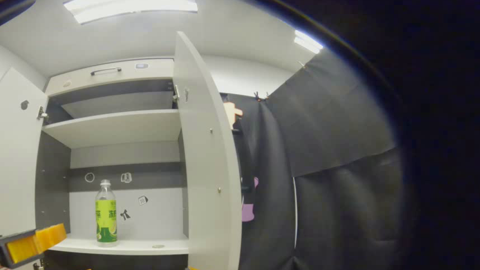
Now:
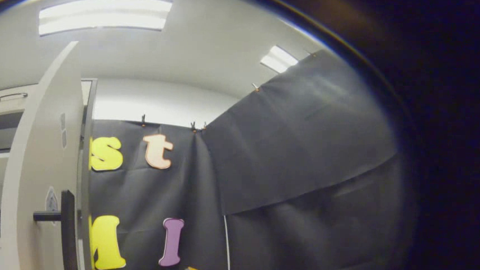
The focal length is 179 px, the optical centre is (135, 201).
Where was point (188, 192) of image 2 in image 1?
[261, 155]
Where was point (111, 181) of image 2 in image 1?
hidden
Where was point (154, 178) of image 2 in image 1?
hidden
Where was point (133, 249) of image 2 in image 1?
hidden
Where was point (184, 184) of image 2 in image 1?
[257, 146]
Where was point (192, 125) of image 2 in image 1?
[256, 94]
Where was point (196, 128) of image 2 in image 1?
[260, 97]
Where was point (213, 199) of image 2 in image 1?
[283, 161]
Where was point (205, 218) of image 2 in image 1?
[277, 178]
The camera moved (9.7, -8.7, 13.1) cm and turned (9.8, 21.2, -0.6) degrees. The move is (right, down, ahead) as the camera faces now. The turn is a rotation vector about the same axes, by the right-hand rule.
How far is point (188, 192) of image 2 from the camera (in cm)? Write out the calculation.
Match in image 1: (261, 155)
Lens distortion: too large to triangulate
Depth ≈ 100.3 cm
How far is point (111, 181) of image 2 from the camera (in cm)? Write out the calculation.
Match in image 1: hidden, so can't triangulate
Depth ≈ 92.3 cm
